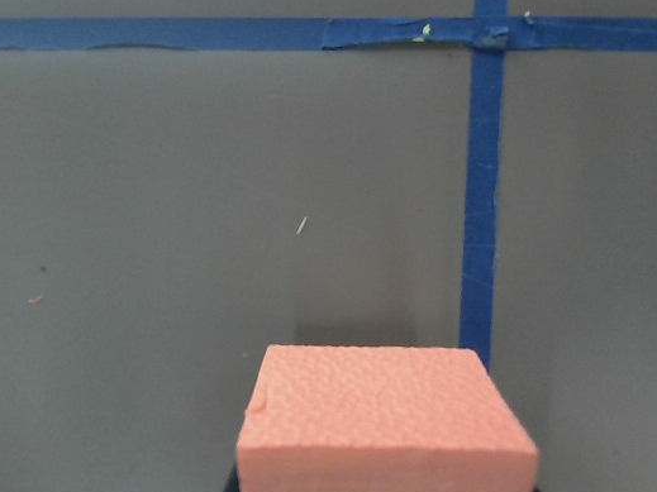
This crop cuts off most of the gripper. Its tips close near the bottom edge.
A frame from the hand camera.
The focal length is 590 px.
the block vertical displacement from gripper boresight, wrist camera (millimetres): up 22
